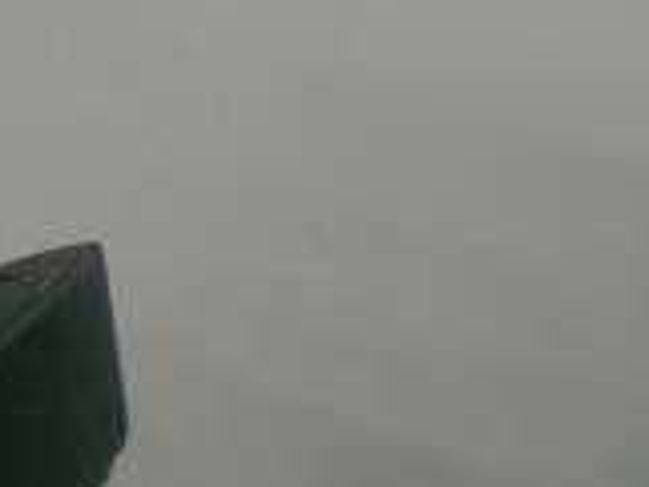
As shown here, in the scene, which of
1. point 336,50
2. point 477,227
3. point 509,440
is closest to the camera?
point 509,440

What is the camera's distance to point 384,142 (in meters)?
0.156

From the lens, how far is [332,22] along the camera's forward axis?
17.4cm

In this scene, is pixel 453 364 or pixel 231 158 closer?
pixel 453 364

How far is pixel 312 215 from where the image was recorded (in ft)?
0.487

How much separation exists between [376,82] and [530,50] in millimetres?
30

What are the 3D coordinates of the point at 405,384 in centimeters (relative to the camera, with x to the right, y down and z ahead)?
(1.2, 2.1, 13.0)

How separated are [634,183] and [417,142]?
39mm

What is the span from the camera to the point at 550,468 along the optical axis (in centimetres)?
12.1

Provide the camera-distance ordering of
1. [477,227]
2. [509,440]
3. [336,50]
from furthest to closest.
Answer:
[336,50] > [477,227] > [509,440]

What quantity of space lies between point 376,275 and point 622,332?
40 millimetres

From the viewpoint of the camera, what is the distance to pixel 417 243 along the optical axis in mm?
144

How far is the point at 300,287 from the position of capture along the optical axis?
0.141 m

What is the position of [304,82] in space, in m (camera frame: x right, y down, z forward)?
(-0.003, -0.030, 0.165)

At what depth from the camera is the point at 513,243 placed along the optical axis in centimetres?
14.2

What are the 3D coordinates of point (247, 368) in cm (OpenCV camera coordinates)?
(-1.1, 1.9, 13.4)

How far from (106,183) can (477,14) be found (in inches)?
3.04

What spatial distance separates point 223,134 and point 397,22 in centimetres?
4.2

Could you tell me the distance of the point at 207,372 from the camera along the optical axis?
5.28 inches

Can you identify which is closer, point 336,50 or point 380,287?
point 380,287

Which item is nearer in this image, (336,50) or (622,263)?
(622,263)

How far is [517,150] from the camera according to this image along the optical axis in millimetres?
153

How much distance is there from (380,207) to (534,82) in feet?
0.132
